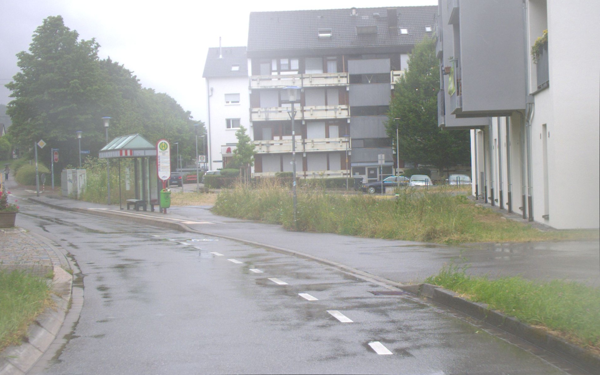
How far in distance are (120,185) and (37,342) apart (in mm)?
44208

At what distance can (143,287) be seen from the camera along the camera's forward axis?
42.2m

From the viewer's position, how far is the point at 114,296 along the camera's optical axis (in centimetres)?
1403

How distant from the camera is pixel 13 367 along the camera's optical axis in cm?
821

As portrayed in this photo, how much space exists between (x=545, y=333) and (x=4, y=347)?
15.1ft

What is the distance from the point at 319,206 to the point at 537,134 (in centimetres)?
665

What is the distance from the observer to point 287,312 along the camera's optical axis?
11909mm

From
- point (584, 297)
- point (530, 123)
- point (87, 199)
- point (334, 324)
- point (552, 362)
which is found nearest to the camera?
point (552, 362)

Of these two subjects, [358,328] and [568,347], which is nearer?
[568,347]

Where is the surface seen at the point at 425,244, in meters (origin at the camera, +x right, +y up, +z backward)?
(2.92, -1.39, -24.56)

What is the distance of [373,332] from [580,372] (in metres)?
2.56

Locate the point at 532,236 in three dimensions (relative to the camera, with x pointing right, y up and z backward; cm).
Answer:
(536, -119, -2445)

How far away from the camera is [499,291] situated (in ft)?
37.4

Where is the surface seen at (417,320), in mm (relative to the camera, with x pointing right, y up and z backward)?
(1236, -1413, -11115)

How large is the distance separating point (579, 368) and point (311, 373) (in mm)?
2106

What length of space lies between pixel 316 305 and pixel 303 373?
4404 mm

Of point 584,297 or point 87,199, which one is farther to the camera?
point 87,199

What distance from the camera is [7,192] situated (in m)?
31.6

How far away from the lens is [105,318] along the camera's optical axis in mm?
11794

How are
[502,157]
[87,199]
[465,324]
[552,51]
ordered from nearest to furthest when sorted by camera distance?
1. [465,324]
2. [552,51]
3. [502,157]
4. [87,199]

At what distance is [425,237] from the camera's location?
79.8 feet

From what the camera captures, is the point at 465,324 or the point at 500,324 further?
the point at 465,324

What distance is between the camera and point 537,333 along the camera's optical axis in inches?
375
